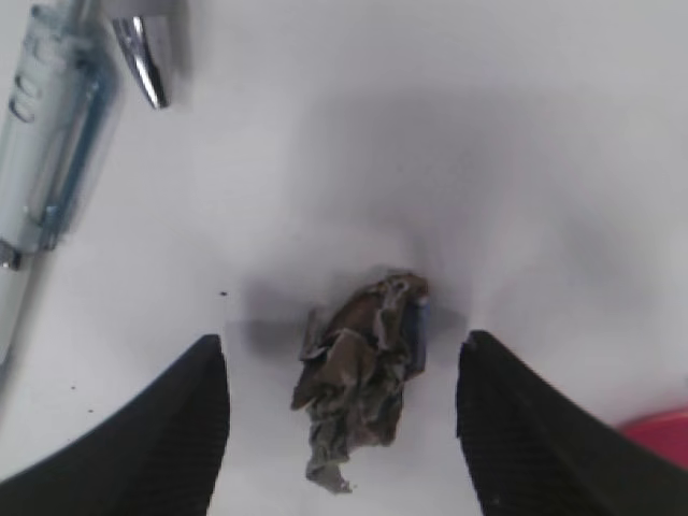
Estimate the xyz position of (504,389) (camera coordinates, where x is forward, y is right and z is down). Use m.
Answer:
(0.091, 0.027, 0.026)

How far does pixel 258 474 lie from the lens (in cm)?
14.5

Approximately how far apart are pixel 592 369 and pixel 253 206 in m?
0.088

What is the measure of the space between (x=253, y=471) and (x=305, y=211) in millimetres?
78

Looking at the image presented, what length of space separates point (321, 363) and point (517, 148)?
60mm

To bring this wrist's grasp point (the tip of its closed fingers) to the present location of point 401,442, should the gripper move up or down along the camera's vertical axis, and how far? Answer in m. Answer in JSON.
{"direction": "down", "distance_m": 0.028}

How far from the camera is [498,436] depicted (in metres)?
0.094

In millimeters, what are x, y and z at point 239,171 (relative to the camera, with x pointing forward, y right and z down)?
(111, -23, -14)

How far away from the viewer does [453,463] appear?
14.0cm

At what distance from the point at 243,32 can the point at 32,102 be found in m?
0.041

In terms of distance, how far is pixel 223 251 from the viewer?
4.67 inches

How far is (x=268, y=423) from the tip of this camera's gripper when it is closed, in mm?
34

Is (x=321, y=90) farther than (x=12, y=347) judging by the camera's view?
No

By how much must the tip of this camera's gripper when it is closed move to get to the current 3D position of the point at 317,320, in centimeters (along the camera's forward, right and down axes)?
(0.2, -0.6, -0.6)

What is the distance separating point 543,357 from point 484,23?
0.077 meters

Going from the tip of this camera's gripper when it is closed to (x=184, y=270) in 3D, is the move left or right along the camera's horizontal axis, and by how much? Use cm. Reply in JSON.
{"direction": "left", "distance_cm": 3.6}

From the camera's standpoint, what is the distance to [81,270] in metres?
0.122

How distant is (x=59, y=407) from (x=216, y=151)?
0.084m

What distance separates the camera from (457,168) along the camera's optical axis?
4.27 inches

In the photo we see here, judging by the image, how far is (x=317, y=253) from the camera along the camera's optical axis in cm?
11.8

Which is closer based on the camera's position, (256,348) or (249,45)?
(249,45)

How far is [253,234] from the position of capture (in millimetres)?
117

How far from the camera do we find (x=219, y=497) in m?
0.149

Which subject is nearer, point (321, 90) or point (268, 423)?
point (321, 90)

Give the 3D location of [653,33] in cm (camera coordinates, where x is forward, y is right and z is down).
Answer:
(9.7, 5.6, -3.7)
